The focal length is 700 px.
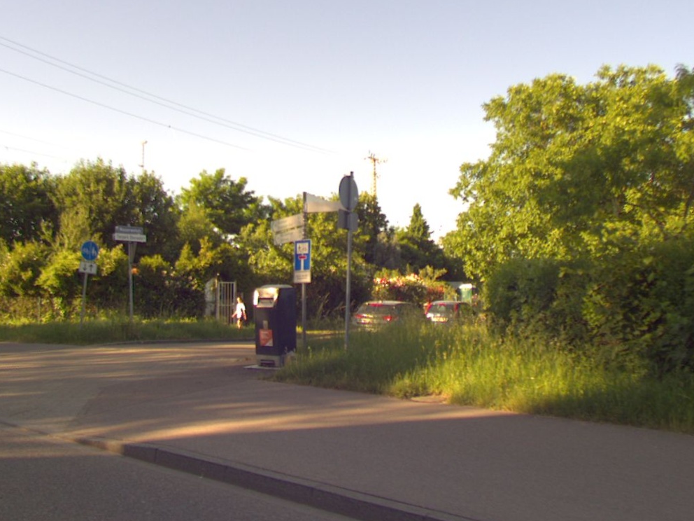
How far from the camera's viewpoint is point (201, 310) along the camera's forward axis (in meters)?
30.8

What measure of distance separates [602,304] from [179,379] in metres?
7.30

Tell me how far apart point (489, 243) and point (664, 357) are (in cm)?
2908

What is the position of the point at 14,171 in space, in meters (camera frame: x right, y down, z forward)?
(-21.92, -5.72, 45.04)

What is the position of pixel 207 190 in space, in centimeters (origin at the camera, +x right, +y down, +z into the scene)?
(-1171, -570, 5794)

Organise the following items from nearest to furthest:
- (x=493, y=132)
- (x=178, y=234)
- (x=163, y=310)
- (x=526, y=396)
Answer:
1. (x=526, y=396)
2. (x=163, y=310)
3. (x=493, y=132)
4. (x=178, y=234)

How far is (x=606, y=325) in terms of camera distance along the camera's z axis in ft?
32.8

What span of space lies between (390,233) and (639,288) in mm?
70029

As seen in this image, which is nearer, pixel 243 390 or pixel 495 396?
pixel 495 396

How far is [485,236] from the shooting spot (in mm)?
38009

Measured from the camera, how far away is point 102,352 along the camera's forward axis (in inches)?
742

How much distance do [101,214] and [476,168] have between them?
74.6ft

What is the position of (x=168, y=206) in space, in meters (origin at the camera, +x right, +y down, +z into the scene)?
(-11.88, -3.46, 45.95)

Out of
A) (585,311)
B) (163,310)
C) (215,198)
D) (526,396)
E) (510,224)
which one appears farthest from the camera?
(215,198)

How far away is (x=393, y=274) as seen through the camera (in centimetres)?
6746

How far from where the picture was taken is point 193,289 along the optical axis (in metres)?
30.8

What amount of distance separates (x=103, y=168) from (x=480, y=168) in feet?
77.3

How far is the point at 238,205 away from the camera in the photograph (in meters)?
61.0

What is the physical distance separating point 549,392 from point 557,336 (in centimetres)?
231

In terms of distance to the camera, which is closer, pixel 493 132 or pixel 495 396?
pixel 495 396

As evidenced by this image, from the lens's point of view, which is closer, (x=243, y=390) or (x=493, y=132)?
(x=243, y=390)

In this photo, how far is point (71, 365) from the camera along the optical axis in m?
15.5

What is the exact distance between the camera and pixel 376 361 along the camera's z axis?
1155 centimetres
